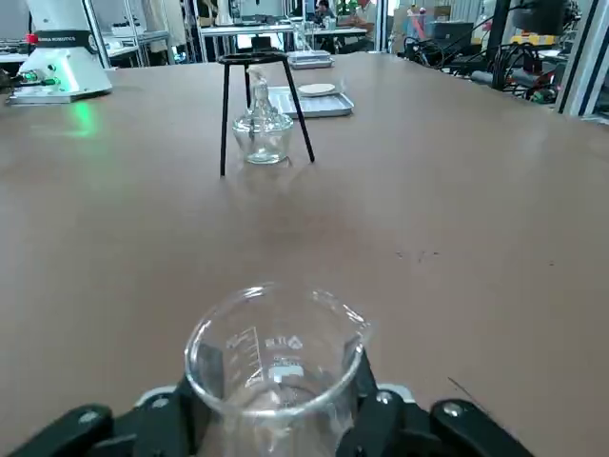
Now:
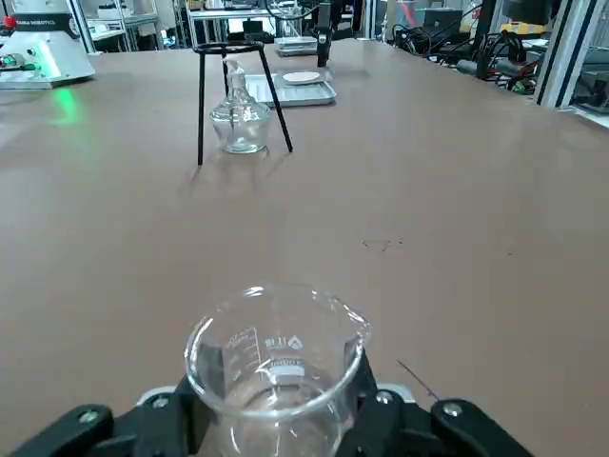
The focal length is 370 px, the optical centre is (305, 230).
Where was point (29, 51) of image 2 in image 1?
[49, 67]
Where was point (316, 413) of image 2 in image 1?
moved
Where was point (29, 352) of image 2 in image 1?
[61, 366]
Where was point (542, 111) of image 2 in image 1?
[565, 120]
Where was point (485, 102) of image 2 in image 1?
[505, 112]
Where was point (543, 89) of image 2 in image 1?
[565, 99]
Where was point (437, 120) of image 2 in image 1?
[457, 130]
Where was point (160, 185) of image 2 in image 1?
[183, 195]
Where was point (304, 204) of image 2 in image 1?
[332, 214]
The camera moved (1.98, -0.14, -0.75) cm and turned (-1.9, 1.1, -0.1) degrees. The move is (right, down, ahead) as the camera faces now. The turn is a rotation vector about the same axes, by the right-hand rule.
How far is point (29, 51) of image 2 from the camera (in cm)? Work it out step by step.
In image 1: (49, 67)
Lens distortion: small
Corrected for the turn = (49, 67) rotated by (1.9, -1.1, 0.1) degrees = (35, 49)
Disparity in x = 35 - 29 = 6 px, too small to triangulate
Depth ~ 85.7 cm
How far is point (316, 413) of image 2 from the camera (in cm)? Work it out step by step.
In image 1: it moved, so can't triangulate
Depth ~ 12.2 cm
